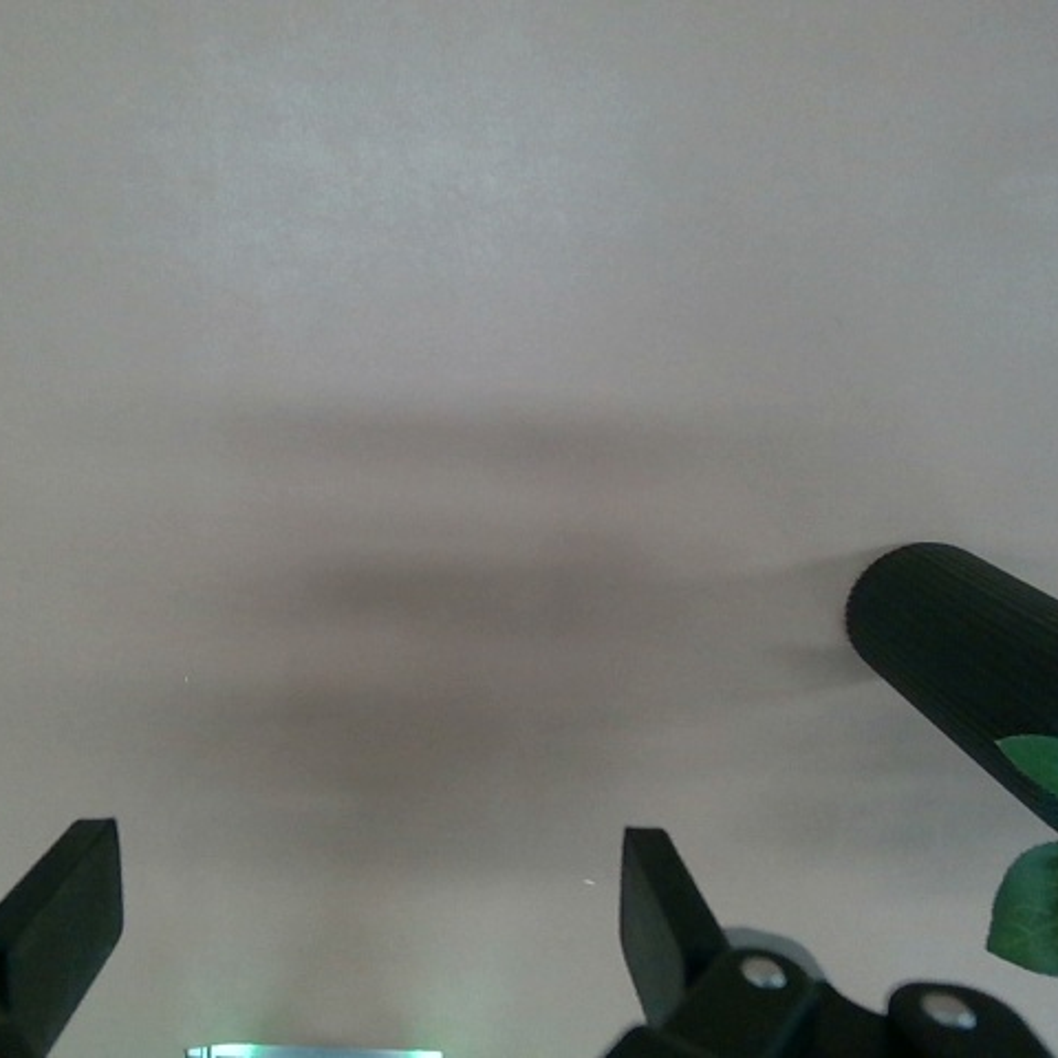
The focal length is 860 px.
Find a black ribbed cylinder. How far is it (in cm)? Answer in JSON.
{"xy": [995, 660], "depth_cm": 42.5}
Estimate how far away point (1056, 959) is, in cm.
33.4
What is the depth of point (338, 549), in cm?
53.9
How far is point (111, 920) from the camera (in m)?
0.151
